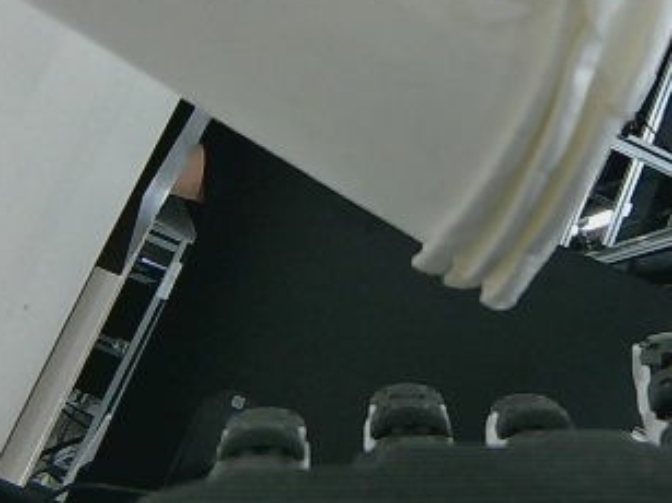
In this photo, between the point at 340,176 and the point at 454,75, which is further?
the point at 340,176

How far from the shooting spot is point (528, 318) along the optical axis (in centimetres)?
66.8

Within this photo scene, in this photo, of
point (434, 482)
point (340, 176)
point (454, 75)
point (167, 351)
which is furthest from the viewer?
point (167, 351)

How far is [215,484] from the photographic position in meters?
0.100

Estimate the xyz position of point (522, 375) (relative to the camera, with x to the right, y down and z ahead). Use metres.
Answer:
(0.122, 0.081, 0.667)

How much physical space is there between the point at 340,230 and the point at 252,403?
0.408 feet

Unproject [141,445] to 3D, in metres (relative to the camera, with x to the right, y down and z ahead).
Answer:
(-0.123, 0.123, 0.683)

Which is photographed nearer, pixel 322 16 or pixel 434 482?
pixel 434 482

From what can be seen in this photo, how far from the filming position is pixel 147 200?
23.36 inches

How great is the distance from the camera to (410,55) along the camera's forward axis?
0.448 ft

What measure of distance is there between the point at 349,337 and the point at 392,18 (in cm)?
54.7

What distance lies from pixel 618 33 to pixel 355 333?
0.549 meters

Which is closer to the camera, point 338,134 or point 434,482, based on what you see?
point 434,482

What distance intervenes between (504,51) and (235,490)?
0.221 ft

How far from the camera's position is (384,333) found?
0.674 meters

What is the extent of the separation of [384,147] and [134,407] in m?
0.568

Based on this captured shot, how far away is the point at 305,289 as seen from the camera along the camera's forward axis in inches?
26.79

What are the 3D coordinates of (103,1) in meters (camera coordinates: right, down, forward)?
(-0.035, -0.038, 0.155)

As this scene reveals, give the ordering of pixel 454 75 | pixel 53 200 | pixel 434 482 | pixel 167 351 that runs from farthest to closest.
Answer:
pixel 167 351 > pixel 53 200 > pixel 454 75 > pixel 434 482

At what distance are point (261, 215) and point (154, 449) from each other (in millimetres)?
164

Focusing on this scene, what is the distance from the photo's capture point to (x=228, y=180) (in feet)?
2.273

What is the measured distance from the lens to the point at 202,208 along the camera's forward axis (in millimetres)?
694

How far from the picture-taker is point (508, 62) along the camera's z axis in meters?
0.133
